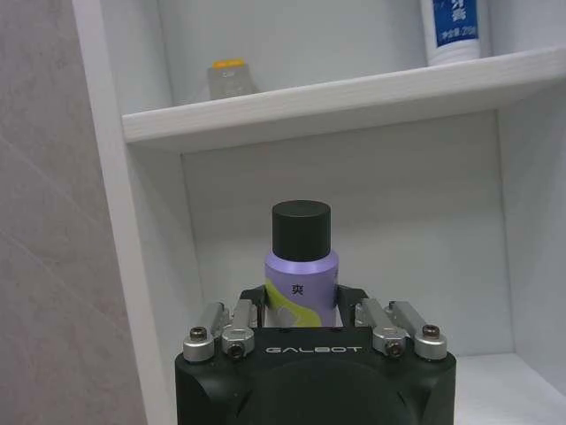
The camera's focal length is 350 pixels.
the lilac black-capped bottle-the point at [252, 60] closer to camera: the lilac black-capped bottle
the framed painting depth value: not in the image
